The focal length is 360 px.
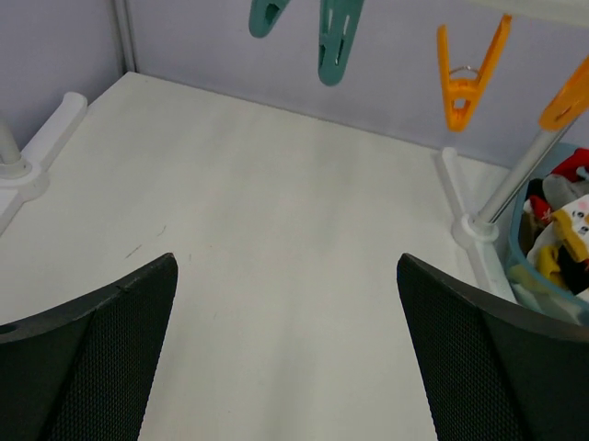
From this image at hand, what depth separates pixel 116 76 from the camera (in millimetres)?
663

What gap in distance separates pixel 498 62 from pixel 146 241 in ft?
1.904

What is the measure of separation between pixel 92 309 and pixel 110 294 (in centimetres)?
1.1

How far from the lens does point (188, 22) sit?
60.6 cm

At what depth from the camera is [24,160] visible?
1.393ft

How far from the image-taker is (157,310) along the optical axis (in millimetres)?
127

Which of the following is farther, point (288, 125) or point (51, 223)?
point (288, 125)

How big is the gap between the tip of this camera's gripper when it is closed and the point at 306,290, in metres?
0.277

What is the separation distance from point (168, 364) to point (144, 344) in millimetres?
254

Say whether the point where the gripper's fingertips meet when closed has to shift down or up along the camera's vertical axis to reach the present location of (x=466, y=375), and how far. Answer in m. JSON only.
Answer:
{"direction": "down", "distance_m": 0.022}

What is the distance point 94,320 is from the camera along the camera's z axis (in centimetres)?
8.7

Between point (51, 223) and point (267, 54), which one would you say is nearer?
point (51, 223)

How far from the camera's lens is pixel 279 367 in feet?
1.167

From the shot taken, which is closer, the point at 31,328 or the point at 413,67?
the point at 31,328

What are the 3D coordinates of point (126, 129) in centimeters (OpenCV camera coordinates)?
(-26.1, -14.4, 55.4)

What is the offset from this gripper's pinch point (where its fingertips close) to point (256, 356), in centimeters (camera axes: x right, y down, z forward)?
(-3.6, 11.6, 21.0)

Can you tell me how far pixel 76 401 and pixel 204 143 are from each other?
0.517 m

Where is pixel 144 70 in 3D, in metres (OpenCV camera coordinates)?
(-0.288, -0.290, 0.682)

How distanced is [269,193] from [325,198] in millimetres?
82

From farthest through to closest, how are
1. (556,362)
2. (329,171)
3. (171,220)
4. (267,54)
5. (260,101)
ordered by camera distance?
(260,101), (267,54), (329,171), (171,220), (556,362)

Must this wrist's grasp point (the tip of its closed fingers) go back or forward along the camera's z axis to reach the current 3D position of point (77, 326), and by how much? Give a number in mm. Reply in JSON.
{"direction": "back", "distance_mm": 69}

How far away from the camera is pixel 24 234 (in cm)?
40.4

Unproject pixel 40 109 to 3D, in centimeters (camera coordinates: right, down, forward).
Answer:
(-36.2, -16.0, 50.6)

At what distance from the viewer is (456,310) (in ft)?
0.331

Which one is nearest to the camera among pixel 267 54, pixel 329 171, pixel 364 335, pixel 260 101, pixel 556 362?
pixel 556 362

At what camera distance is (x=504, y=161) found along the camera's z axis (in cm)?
67.9

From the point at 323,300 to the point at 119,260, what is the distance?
0.235 meters
